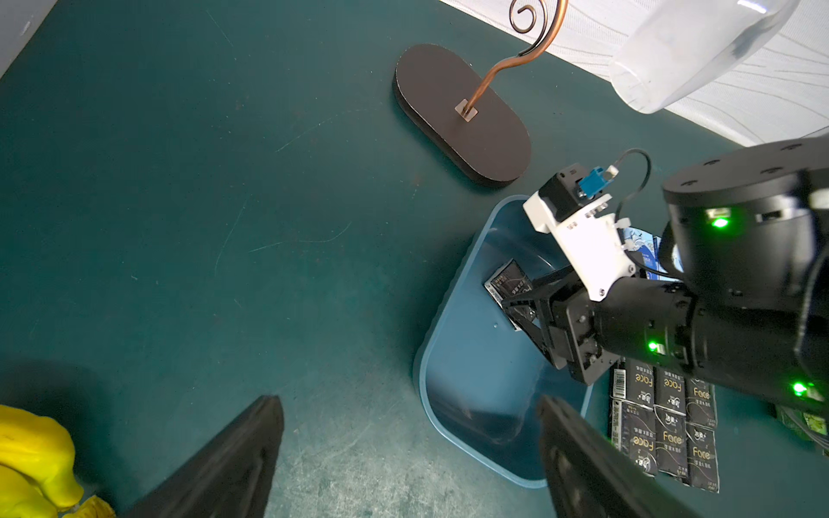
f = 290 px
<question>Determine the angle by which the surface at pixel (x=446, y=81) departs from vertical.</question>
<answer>89 deg</answer>
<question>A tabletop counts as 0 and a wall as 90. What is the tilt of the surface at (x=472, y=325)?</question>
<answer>1 deg</answer>
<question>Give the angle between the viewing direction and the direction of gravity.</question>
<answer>20 deg</answer>
